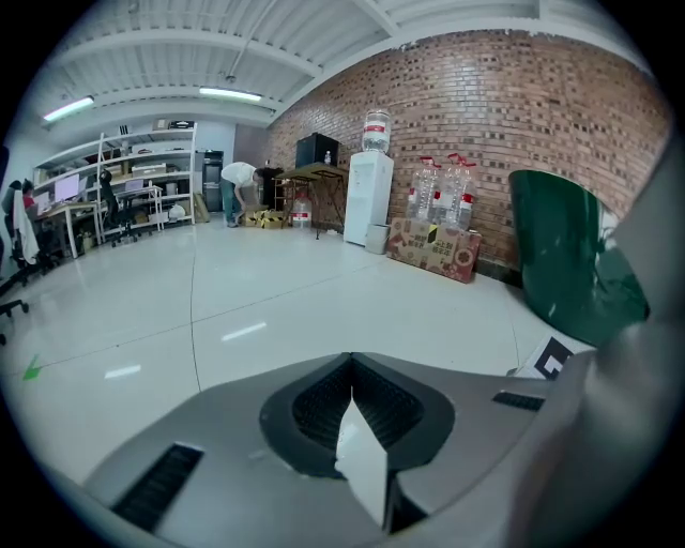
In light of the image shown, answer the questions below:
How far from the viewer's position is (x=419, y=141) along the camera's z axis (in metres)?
1.206

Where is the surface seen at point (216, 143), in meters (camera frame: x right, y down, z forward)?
(-4.867, -4.727, 4.201)

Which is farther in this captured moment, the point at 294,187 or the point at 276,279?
the point at 294,187

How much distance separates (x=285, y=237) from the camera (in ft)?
5.554

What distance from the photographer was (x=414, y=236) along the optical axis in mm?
1062

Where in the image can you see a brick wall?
(515,117)

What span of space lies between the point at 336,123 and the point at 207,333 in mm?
2622

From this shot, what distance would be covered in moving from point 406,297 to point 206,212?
13.284 ft

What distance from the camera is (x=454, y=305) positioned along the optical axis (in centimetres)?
63.1

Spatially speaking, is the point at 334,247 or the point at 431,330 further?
the point at 334,247

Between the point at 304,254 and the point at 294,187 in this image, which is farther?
the point at 294,187

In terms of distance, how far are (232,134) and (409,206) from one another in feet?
24.918

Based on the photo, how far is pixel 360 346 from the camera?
1.325 ft

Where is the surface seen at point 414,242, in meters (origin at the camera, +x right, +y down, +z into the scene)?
(0.479, -0.186, 1.074)

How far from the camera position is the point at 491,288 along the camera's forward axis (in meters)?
0.844

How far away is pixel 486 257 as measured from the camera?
1.064 metres

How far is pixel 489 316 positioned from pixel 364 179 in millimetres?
1336

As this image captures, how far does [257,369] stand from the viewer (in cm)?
29.7
